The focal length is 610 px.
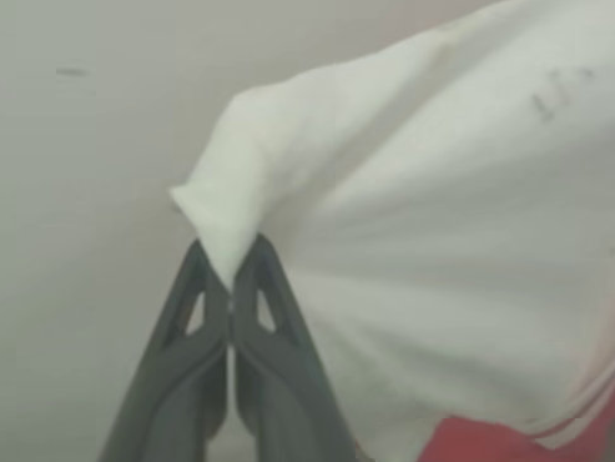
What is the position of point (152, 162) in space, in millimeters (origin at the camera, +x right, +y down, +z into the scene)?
(-90, -39, 346)

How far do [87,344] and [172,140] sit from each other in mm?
156

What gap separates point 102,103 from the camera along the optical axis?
1.059 ft

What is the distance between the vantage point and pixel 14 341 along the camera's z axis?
387mm

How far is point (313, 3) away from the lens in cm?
32.1

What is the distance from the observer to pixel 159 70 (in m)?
0.321

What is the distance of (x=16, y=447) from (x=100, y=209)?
0.204 meters

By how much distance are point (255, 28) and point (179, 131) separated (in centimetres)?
7.2

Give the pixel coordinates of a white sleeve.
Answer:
(518,216)

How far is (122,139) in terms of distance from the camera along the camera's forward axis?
33.5 centimetres

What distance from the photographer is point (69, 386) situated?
413mm

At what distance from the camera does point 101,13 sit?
300 mm

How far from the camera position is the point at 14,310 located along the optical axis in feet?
1.231

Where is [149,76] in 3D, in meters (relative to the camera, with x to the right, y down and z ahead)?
(-0.086, -0.084, 0.321)

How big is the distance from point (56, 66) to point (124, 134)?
50 millimetres
